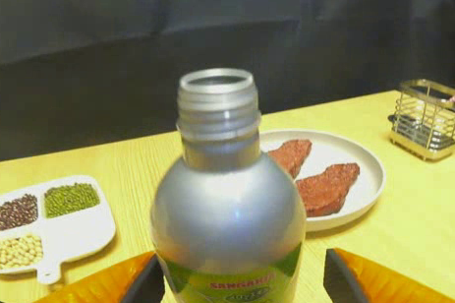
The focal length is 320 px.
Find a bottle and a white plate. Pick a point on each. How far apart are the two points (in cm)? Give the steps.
Bottle: pixel (225, 214), depth ≈ 9.6 cm
White plate: pixel (335, 151), depth ≈ 39.6 cm
Difference across the image ≈ 11.9 cm
Depth difference = 39.6 − 9.6 = 30.0 cm
Straight-line distance = √(difference across the image² + depth difference²) = √(11.9² + 30.0²) = 32.3 cm
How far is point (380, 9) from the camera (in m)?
0.674
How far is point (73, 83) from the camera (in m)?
0.444
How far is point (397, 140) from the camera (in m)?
0.429
